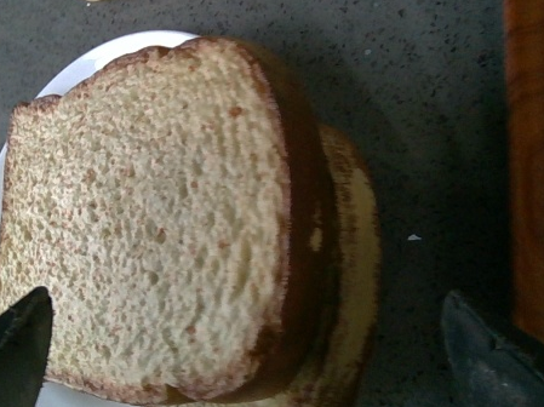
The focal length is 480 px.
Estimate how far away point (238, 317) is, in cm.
10.9
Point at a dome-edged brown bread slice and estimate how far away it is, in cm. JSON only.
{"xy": [167, 194], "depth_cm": 13.2}
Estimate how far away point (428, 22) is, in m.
0.175
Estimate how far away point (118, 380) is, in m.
0.133
